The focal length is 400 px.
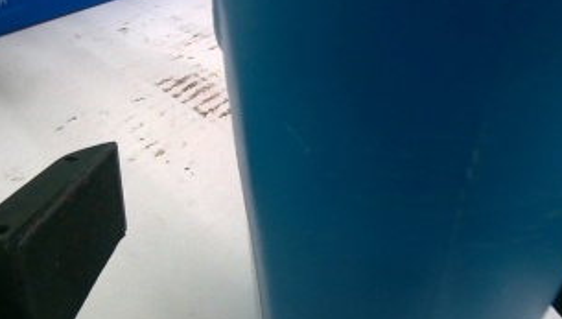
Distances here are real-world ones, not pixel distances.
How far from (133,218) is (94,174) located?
119mm

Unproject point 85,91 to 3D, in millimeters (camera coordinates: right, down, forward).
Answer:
(-141, -49, 280)

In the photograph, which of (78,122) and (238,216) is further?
(78,122)

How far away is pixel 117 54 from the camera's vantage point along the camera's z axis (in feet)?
1.060

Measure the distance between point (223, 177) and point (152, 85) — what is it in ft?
0.374

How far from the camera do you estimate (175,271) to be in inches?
6.67

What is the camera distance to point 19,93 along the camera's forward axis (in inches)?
11.08

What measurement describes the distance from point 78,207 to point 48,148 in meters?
0.188

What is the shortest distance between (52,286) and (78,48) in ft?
1.057

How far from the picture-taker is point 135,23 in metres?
0.371

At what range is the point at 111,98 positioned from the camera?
0.891 ft

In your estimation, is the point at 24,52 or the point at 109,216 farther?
the point at 24,52

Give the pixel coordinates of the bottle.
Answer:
[428,137]

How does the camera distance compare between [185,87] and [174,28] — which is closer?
[185,87]

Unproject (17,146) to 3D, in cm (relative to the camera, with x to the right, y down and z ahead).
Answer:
(-16.0, -0.8, 23.5)

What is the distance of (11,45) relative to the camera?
34.5cm

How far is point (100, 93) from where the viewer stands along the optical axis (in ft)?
0.911

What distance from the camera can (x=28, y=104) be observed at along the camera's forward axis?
270mm
